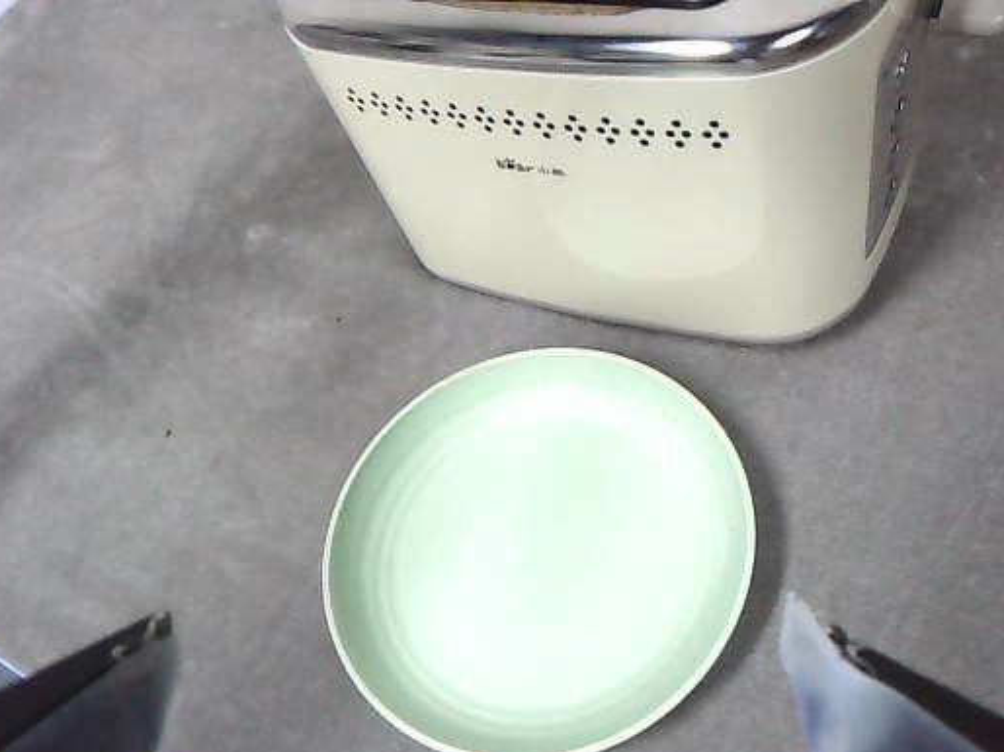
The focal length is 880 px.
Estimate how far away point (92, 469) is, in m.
0.531
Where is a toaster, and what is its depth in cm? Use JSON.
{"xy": [684, 165], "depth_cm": 32.7}
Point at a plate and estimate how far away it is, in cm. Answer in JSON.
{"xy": [538, 557], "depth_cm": 41.4}
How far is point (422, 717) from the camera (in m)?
0.383
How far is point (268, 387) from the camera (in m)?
0.519
